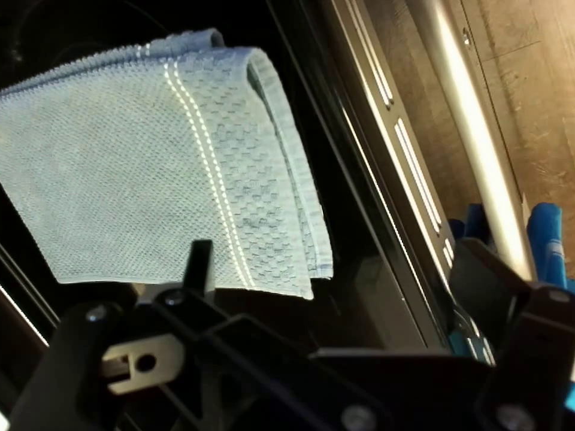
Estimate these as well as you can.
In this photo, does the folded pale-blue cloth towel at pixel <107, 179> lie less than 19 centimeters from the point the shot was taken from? no
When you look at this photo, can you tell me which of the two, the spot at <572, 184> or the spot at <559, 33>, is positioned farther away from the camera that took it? the spot at <572, 184>
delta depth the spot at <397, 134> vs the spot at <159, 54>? 6.3 centimeters
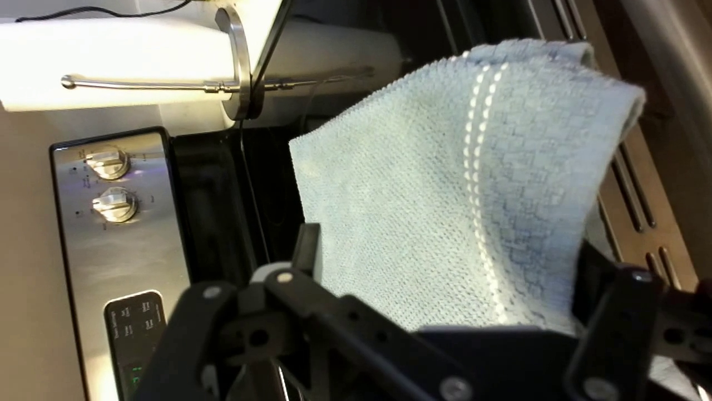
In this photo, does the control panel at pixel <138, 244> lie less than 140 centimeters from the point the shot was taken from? yes
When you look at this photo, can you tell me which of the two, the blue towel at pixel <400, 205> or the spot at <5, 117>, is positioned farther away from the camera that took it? the spot at <5, 117>
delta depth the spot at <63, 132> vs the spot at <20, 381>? 10.2 centimeters
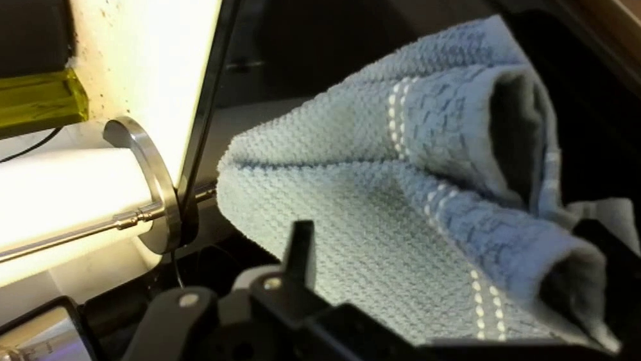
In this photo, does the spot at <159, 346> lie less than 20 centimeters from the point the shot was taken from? yes
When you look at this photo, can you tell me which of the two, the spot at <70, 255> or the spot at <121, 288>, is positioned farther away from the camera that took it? the spot at <121, 288>
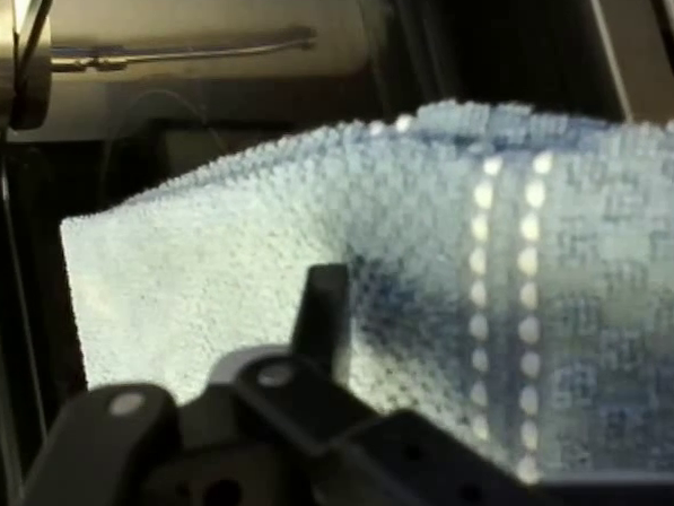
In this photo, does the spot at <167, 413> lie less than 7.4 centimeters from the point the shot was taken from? no
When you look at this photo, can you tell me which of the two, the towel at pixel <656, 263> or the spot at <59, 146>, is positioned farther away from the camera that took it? the spot at <59, 146>
